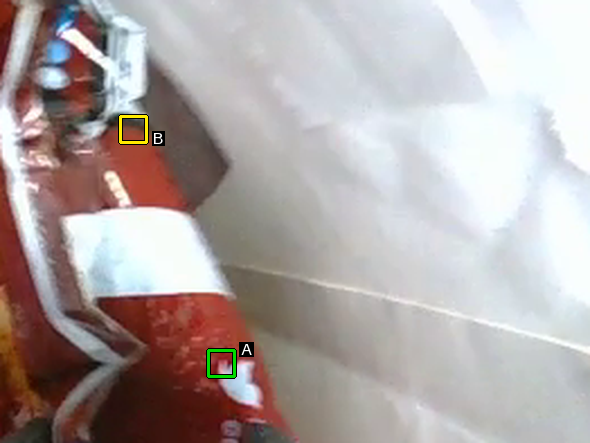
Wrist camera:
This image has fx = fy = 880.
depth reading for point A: 0.137 metres
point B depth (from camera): 0.152 metres
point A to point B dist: 0.044 metres
